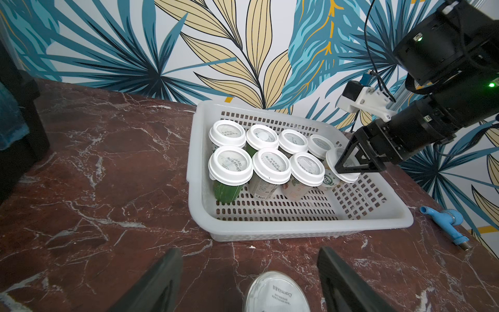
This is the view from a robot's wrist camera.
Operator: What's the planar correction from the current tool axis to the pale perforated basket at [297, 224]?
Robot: Go 0.057 metres to the right and 0.072 metres down.
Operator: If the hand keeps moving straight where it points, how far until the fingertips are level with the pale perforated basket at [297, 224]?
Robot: 0.086 metres more.
